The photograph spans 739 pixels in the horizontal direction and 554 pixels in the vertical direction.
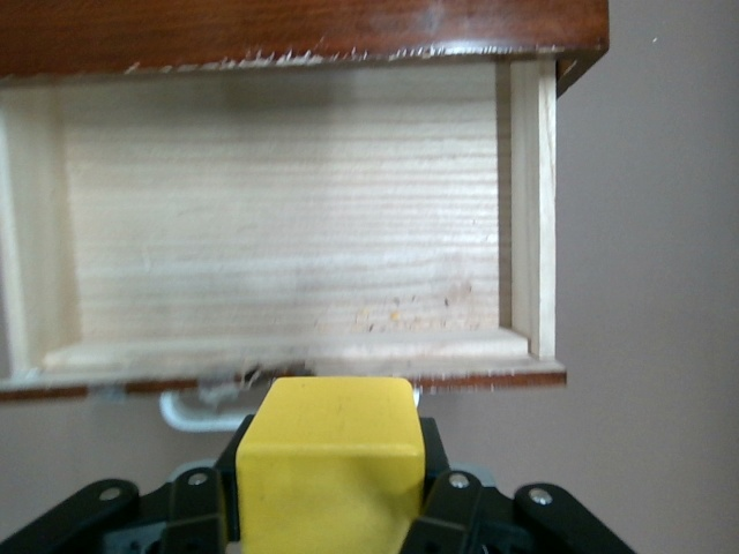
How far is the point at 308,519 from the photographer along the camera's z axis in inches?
4.52

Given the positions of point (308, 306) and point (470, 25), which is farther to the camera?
point (308, 306)

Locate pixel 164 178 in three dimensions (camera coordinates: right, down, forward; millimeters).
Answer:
(-142, -69, 303)

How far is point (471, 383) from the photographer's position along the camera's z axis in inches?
10.04

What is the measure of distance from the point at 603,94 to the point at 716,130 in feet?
0.38

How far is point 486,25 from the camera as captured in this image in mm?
214

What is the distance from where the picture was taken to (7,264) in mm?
256

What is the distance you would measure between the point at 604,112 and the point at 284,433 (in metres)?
0.44

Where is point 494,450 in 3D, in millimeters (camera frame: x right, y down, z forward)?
(119, 167, 432)

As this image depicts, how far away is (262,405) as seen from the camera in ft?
0.45

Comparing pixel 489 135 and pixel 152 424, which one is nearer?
pixel 489 135

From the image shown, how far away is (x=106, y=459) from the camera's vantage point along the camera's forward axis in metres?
0.43

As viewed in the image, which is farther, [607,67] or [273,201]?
[607,67]

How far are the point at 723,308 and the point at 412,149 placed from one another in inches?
14.17

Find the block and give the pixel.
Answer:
(328, 463)

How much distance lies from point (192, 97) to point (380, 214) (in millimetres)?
149

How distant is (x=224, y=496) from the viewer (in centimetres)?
11.7

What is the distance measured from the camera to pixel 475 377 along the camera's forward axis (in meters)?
0.26
